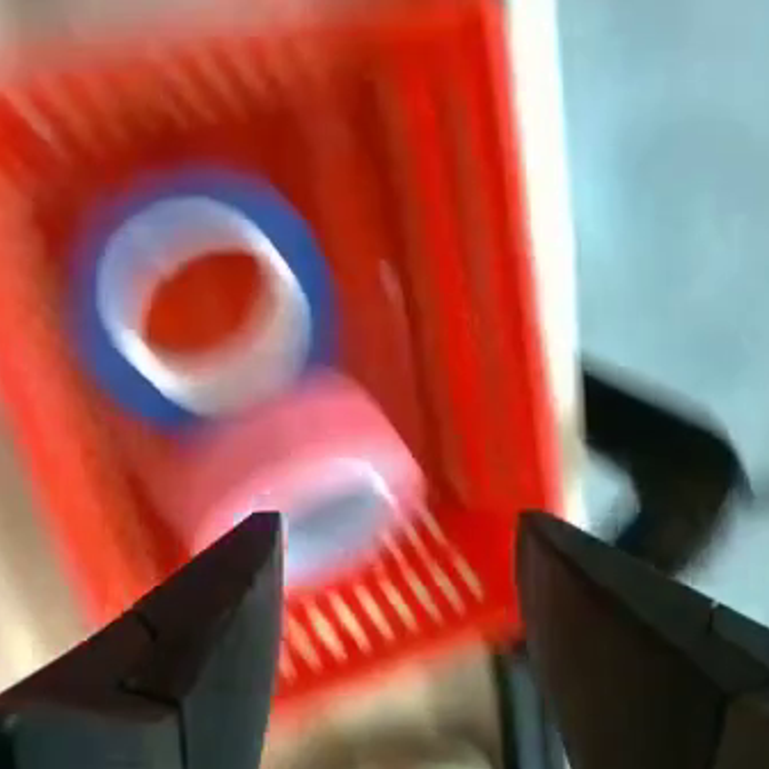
Horizontally in the camera view, the space between the blue tape roll located at (101, 323) and the pink tape roll located at (307, 479) lies on which side of the pink tape roll located at (307, 479), left or right?
a: right
b: left
-> b
Turn the picture a quarter turn clockwise: would the pink tape roll located at (307, 479) be above or below the blue tape roll located at (101, 323)?
a: below
b: above
-> a
